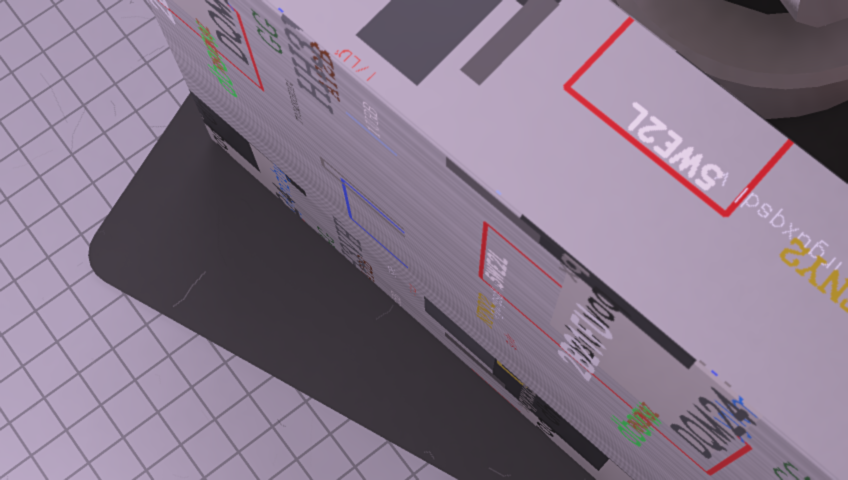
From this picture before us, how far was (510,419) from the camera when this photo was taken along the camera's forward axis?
0.448 meters

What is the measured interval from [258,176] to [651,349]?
231 mm

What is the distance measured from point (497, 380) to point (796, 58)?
16.2cm

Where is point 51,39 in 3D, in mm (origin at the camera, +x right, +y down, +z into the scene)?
(-152, -82, 501)

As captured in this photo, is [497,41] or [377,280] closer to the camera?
[497,41]

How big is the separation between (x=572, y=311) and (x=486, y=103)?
0.185 ft

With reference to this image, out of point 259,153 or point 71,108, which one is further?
point 71,108

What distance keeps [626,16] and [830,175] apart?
0.195 feet

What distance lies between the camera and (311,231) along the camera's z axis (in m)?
0.472

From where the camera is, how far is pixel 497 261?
31.6cm

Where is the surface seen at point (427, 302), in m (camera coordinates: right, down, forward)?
(0.001, 0.021, 0.420)

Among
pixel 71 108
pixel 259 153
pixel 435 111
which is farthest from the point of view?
pixel 71 108

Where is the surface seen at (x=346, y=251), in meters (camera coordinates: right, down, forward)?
(-0.029, 0.004, 0.457)

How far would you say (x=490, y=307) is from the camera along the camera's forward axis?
1.178ft

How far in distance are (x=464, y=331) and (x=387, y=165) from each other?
0.105 metres

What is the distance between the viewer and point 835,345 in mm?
263

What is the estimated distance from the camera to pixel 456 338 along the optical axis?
1.413 feet

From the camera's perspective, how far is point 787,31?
457 mm

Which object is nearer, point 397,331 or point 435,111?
point 435,111

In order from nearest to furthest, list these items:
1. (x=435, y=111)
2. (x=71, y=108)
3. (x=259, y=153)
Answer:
(x=435, y=111)
(x=259, y=153)
(x=71, y=108)

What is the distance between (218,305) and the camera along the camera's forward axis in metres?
0.464

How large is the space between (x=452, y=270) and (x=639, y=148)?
95 millimetres

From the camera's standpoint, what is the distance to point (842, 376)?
261mm
